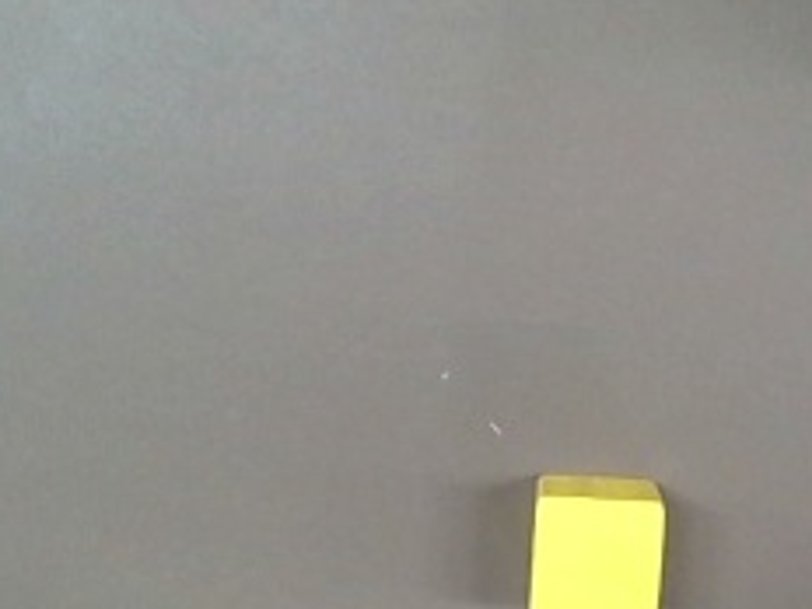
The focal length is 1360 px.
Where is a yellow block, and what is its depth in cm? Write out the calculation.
Position in the image: (600, 526)
Edges: (533, 545), (662, 554)
Span in the image = √((662 - 533)² + (554 - 545)²) = 129 px
Actual span ≈ 5.0 cm
Distance = focal length × actual span / span in the image = 1360 × 5.0 / 129 = 52.7 cm
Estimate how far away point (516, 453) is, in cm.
57.0
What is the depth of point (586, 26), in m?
0.54
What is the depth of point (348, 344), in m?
0.56
